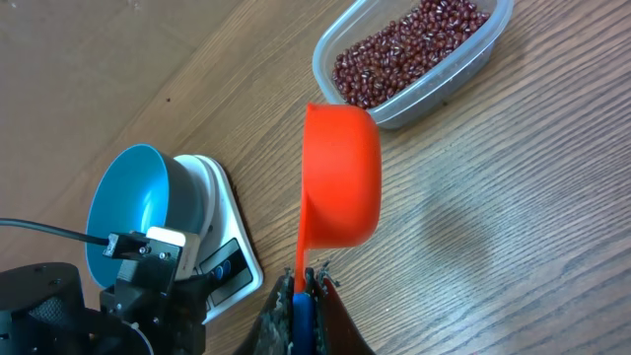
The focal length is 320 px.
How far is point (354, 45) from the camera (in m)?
0.31
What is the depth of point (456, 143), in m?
0.29
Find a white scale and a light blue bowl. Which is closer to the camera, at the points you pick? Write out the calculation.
White scale: pixel (227, 259), depth ~ 37.3 cm
Light blue bowl: pixel (148, 196), depth ~ 43.9 cm
Depths: 37.3 < 43.9
Closer: white scale
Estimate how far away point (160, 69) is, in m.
0.57
